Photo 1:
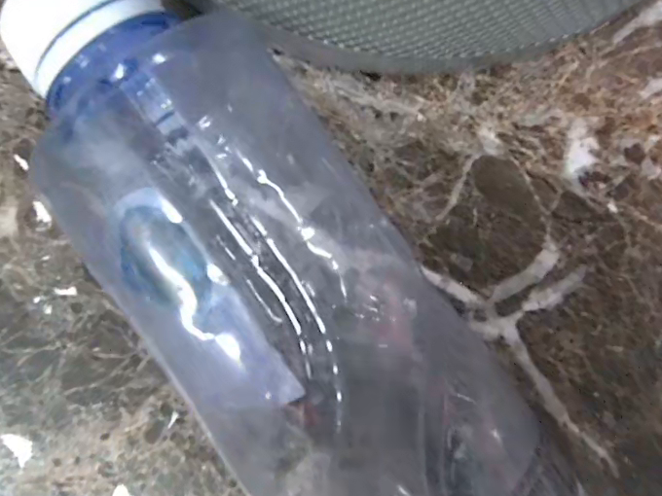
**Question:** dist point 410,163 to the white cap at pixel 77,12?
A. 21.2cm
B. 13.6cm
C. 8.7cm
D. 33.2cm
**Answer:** C. 8.7cm

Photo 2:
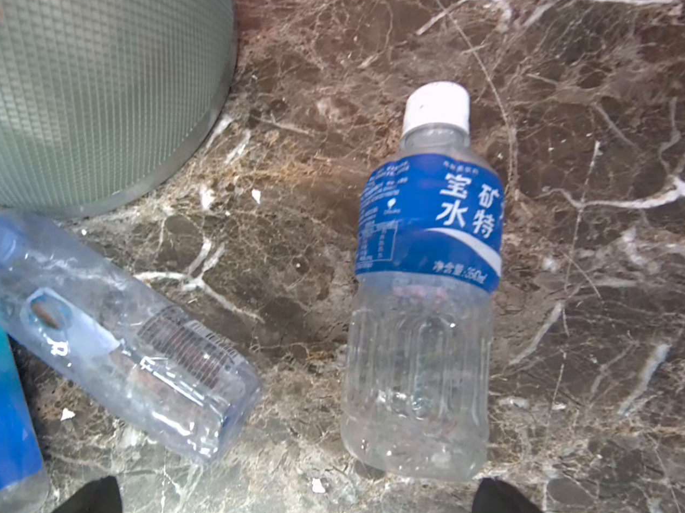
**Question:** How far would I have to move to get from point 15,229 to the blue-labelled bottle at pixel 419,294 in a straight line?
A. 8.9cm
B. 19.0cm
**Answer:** B. 19.0cm

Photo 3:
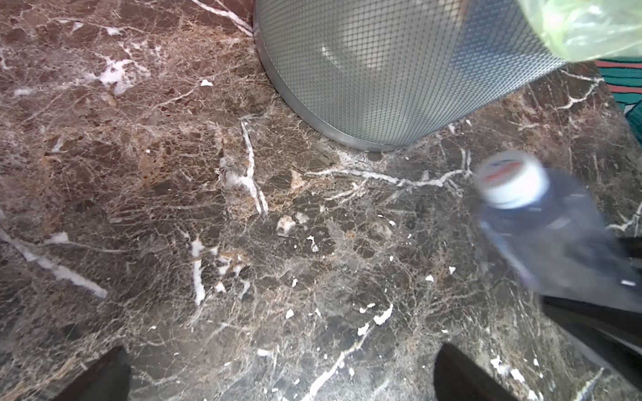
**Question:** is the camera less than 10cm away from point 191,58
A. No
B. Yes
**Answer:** A. No

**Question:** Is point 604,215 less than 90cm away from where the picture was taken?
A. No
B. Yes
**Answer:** B. Yes

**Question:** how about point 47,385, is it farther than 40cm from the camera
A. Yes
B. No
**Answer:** B. No

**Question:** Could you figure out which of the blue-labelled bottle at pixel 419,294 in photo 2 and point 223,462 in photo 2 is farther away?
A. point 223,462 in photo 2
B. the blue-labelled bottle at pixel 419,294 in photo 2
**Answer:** A. point 223,462 in photo 2

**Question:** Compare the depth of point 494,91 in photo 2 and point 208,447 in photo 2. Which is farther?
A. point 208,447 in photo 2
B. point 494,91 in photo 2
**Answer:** B. point 494,91 in photo 2

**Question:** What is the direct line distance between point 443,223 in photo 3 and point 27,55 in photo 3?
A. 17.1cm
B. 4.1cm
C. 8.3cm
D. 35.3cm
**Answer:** D. 35.3cm

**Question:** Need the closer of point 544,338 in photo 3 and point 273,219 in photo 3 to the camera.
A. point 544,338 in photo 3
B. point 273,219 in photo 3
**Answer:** B. point 273,219 in photo 3

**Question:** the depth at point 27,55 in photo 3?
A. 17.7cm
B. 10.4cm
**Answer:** A. 17.7cm

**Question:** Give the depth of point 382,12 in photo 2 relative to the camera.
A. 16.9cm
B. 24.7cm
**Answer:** B. 24.7cm

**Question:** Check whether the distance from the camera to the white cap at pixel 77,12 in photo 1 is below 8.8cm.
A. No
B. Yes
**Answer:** A. No

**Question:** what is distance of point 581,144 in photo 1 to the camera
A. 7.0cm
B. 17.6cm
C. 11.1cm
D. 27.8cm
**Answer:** B. 17.6cm

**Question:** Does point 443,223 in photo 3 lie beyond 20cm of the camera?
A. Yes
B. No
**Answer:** A. Yes

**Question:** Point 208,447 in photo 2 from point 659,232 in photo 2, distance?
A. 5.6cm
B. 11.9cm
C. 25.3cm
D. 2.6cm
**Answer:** C. 25.3cm

